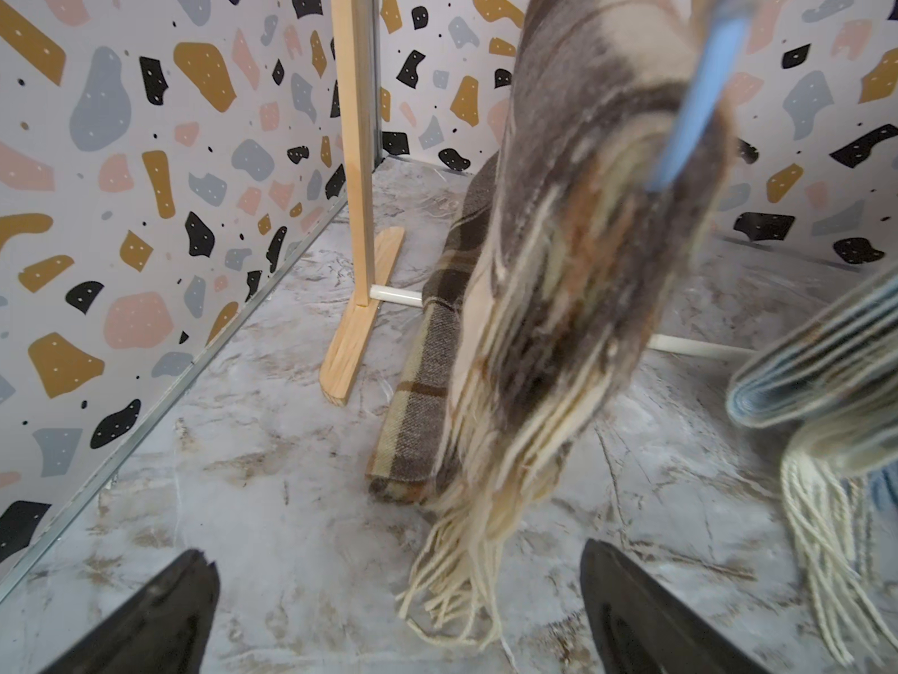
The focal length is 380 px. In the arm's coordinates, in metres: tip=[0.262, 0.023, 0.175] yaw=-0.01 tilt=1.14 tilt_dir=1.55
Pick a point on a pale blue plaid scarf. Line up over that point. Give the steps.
Pale blue plaid scarf: at (845, 361)
Where the gripper would land: (388, 626)
Gap right in the picture ≈ 0.260 m
Gap up in the picture ≈ 0.112 m
Picture right, in the arm's axes = (cos(yaw), sin(yaw)) = (cos(-0.01), sin(-0.01)) = (1.000, -0.010)
Picture up, in the arm's axes = (-sin(yaw), cos(yaw)) = (0.010, 1.000)
Move = gap right × picture right + gap up × picture up = 0.260 × (1.000, -0.010) + 0.112 × (0.010, 1.000) = (0.261, 0.109) m
Target = tip + move = (0.262, 0.023) + (0.261, 0.109) = (0.523, 0.132) m
Length of the move = √(0.261² + 0.109²) = 0.283 m
Lined up before the move (within 0.02 m)? 0.283 ≥ 0.02, so no
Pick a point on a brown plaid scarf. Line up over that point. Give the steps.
Brown plaid scarf: at (584, 246)
Where the gripper would land: (388, 626)
Gap right in the picture ≈ 0.038 m
Gap up in the picture ≈ 0.047 m
Picture right, in the arm's axes = (cos(yaw), sin(yaw)) = (cos(-0.01), sin(-0.01)) = (1.000, -0.010)
Picture up, in the arm's axes = (-sin(yaw), cos(yaw)) = (0.010, 1.000)
Move = gap right × picture right + gap up × picture up = 0.038 × (1.000, -0.010) + 0.047 × (0.010, 1.000) = (0.038, 0.047) m
Target = tip + move = (0.262, 0.023) + (0.038, 0.047) = (0.300, 0.070) m
Length of the move = √(0.038² + 0.047²) = 0.060 m
Lined up before the move (within 0.02 m)? 0.060 ≥ 0.02, so no
